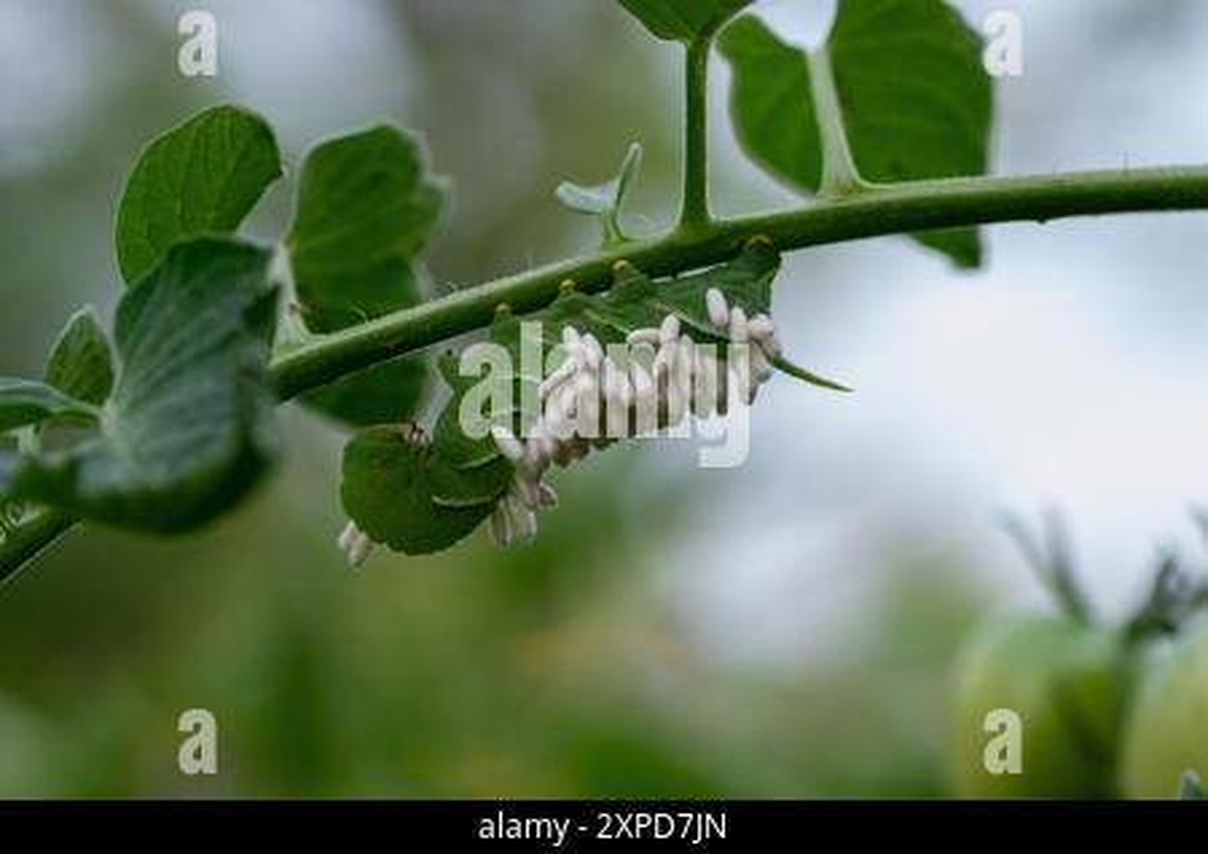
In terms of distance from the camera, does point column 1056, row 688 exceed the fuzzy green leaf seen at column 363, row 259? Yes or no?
yes
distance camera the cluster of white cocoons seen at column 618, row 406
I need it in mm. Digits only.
359
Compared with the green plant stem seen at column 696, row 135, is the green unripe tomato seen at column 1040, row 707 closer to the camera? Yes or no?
no
